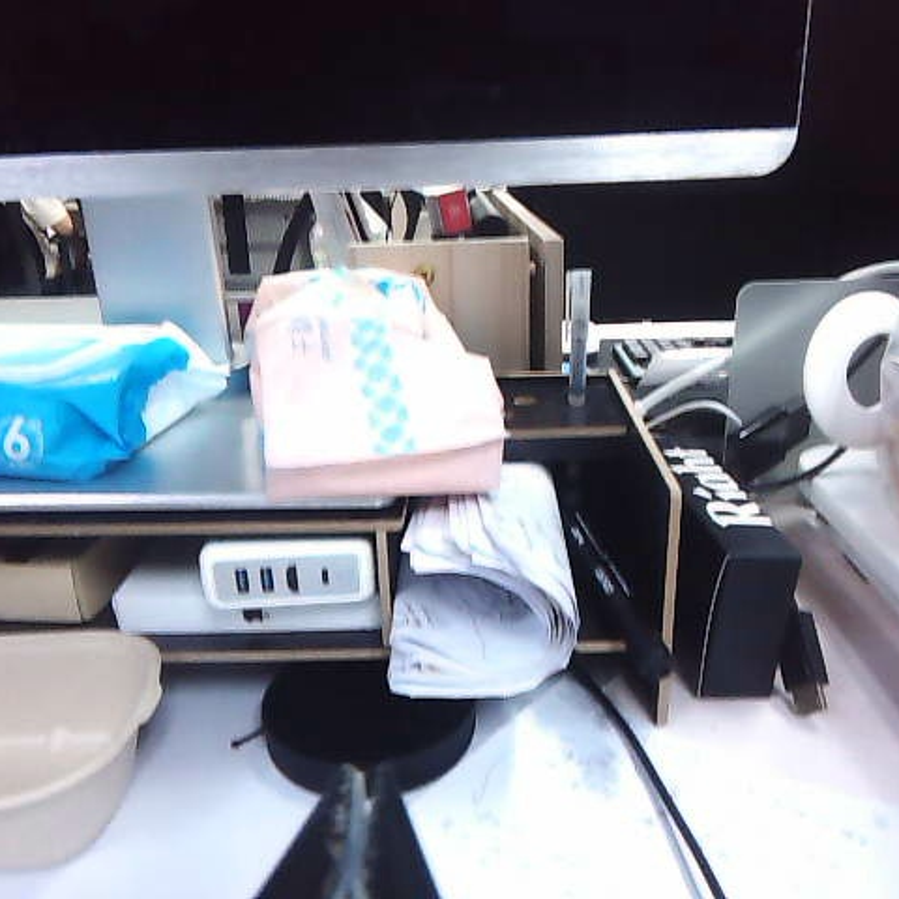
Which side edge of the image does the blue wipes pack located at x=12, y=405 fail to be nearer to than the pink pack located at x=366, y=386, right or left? Right.
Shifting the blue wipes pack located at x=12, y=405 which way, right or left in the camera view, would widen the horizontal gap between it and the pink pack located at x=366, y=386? Left.
